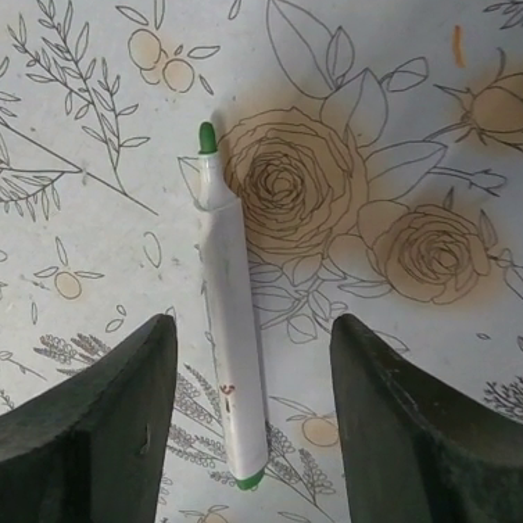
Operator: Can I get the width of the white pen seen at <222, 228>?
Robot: 12 mm.
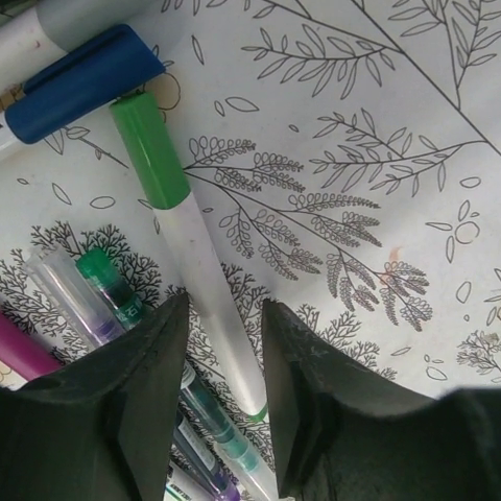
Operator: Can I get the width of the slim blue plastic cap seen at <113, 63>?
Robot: 14 mm.
